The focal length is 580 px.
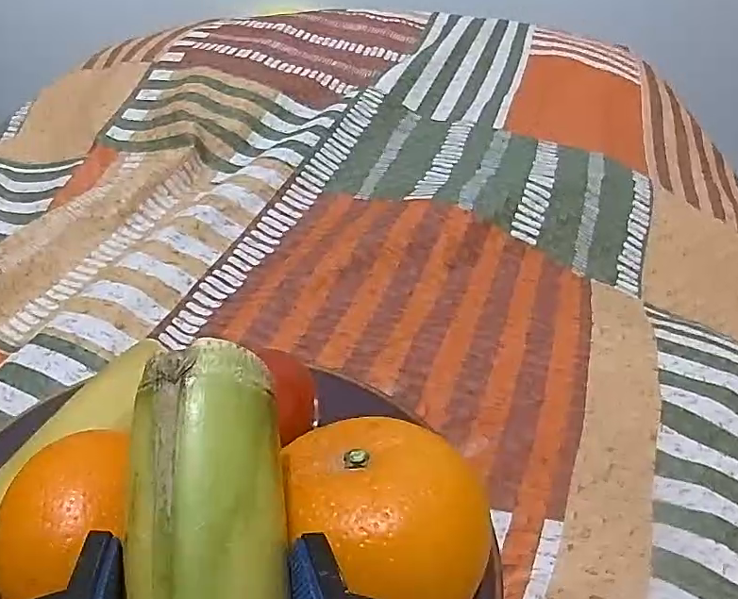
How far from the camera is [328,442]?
145mm

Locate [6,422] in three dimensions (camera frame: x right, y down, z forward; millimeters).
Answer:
(-147, 47, 201)

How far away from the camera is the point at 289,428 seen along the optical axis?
0.176 m

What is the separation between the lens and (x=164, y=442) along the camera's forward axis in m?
0.104

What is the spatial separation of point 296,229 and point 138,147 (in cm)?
16.2

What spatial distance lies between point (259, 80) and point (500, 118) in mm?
188

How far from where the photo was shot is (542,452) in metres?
0.203

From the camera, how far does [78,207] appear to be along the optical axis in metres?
0.327

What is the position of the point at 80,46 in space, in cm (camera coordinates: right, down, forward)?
(-64.2, -65.3, 121.2)

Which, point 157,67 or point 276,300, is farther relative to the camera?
point 157,67

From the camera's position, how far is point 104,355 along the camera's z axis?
23.4cm

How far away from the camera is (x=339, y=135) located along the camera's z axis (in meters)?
0.385

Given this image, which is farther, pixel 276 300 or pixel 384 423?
pixel 276 300

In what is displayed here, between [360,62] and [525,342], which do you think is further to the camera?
[360,62]

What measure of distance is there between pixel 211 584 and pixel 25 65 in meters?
1.557

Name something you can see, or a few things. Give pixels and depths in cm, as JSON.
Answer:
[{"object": "plate", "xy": [492, 586], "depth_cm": 14.9}]

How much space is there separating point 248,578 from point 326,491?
3.8 cm

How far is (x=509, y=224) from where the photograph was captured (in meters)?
0.331
